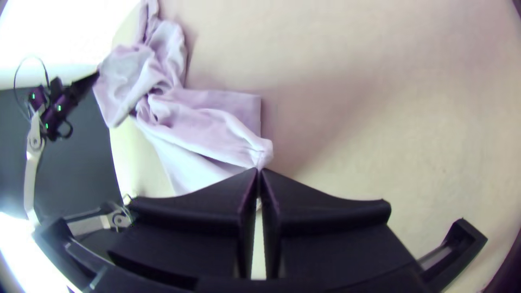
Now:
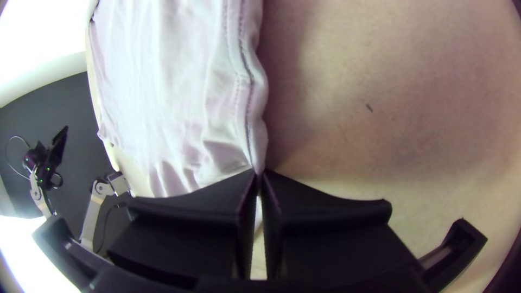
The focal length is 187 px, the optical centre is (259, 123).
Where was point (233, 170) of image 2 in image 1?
hidden
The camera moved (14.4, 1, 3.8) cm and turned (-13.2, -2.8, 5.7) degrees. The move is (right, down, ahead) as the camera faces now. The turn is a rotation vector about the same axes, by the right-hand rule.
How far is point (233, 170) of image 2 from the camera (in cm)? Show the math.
Match in image 1: hidden, so can't triangulate
Depth by eye ≈ 12.0 cm
